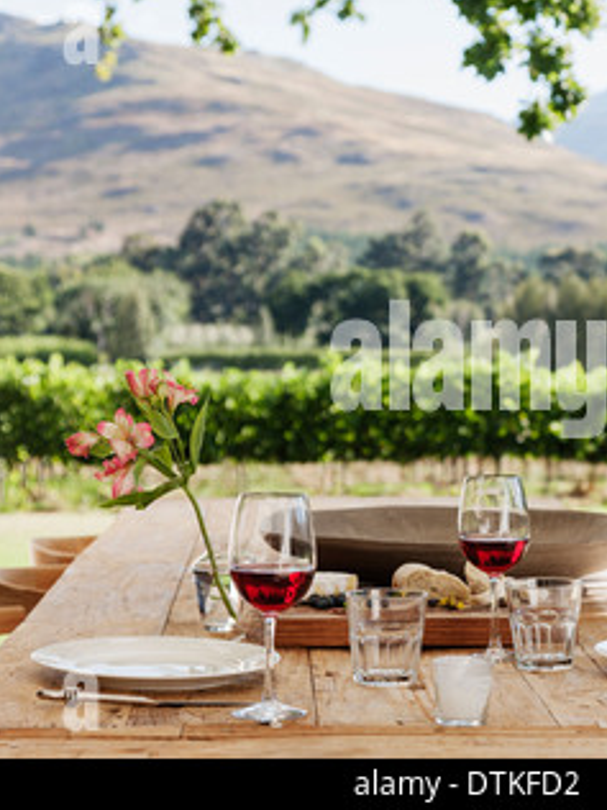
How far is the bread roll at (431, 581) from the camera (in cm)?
187.9
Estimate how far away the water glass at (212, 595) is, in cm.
190.3
